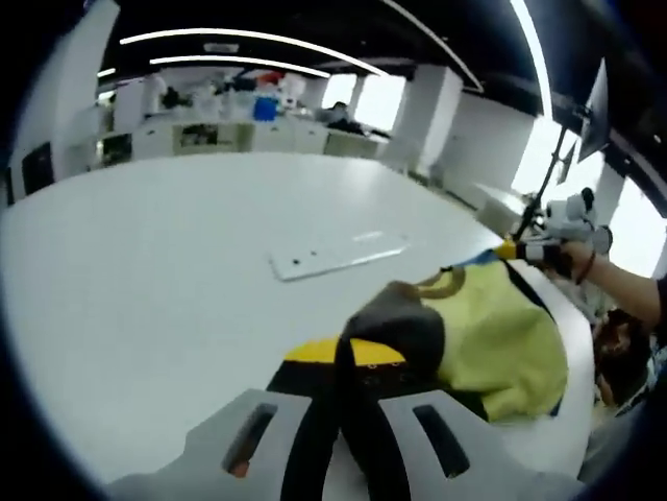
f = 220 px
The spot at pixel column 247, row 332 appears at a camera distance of 7.0 inches.
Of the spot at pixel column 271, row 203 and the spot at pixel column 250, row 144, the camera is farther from the spot at pixel column 250, row 144.
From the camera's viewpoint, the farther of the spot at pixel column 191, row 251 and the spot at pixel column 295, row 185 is the spot at pixel column 295, row 185.
